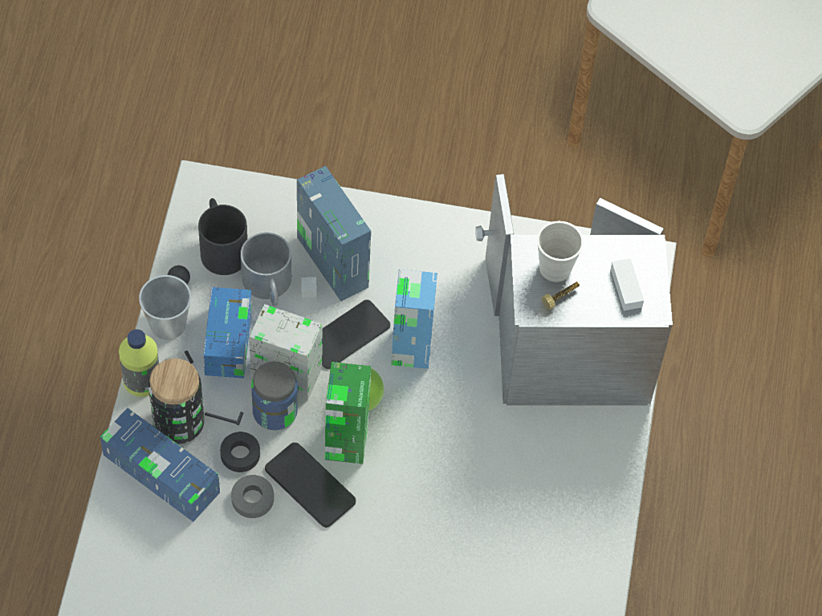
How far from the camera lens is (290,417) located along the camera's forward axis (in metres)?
3.850

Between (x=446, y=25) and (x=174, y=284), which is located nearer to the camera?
(x=174, y=284)

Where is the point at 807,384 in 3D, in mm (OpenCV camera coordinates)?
(794, 154, 4645)

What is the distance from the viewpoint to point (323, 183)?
3902 millimetres

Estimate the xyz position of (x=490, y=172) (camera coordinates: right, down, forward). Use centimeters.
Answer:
(16.6, -28.4, 487.2)

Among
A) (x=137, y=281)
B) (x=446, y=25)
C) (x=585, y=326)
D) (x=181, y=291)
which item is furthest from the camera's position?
(x=446, y=25)

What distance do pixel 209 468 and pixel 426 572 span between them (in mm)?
389

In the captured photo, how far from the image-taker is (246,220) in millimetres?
3964

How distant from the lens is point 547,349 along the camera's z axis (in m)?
3.747

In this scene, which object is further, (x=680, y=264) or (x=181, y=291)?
(x=680, y=264)

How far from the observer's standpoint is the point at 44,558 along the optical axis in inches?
172.91

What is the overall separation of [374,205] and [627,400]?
0.581m

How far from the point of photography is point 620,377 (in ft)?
12.581

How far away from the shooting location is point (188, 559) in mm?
3749

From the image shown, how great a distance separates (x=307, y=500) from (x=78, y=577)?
15.34 inches

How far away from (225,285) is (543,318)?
62.3 cm

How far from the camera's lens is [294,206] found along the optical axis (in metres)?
4.097
